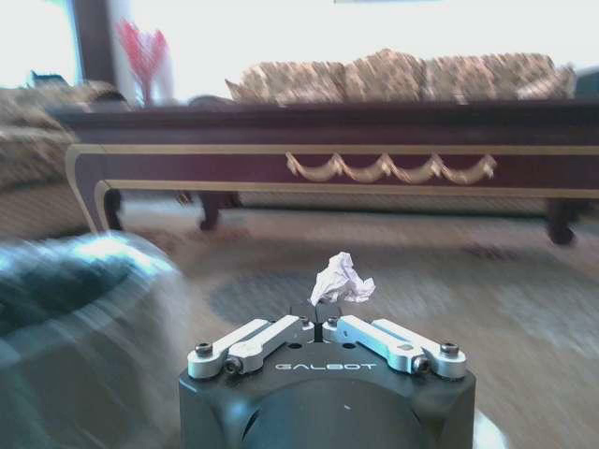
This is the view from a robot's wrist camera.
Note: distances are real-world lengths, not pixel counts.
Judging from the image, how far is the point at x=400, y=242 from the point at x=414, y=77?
141 centimeters
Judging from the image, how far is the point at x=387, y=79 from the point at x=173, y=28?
171 centimeters
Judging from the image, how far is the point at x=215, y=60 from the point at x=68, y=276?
271 centimeters
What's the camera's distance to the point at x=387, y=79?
239 centimeters
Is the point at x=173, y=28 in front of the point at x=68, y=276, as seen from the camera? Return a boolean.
False
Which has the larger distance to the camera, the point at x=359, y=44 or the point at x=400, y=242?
The point at x=359, y=44
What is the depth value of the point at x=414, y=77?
238 centimeters
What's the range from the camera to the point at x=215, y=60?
283 centimeters
